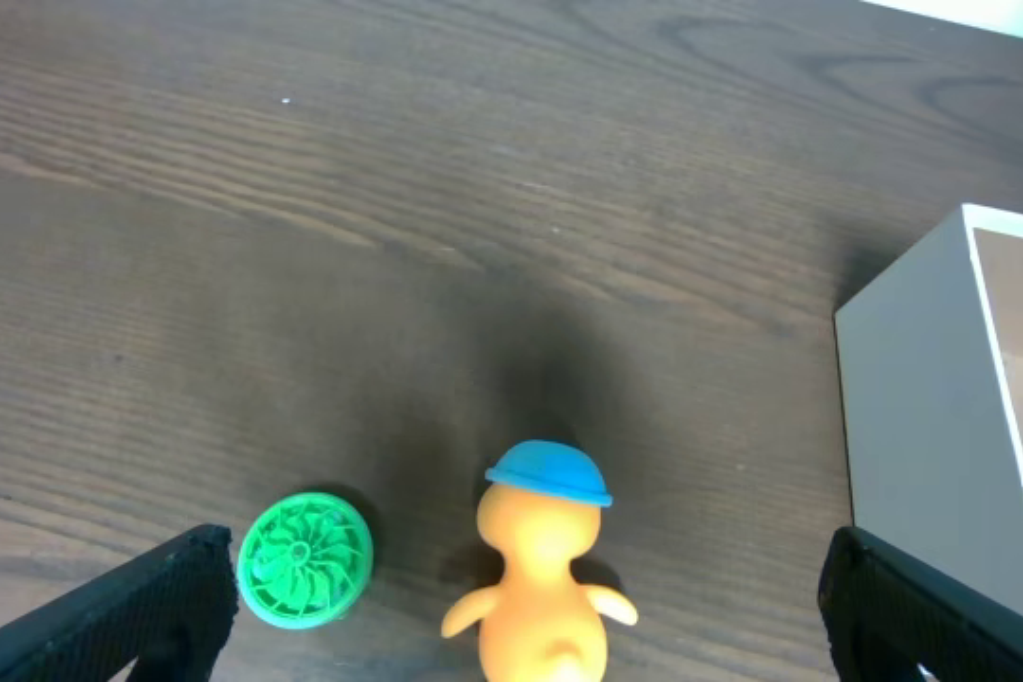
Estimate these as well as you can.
Q1. What's the distance from my viewpoint to the blue cap? Round it.
A1. Maybe 25 centimetres.

Q2. The length of the blue cap is what? Round it.
A2. I make the blue cap about 4 centimetres.

Q3. What is the direct line distance between the blue cap @ (546, 466) and the duck @ (542, 641)? Round it.
A3. 6 centimetres or so.

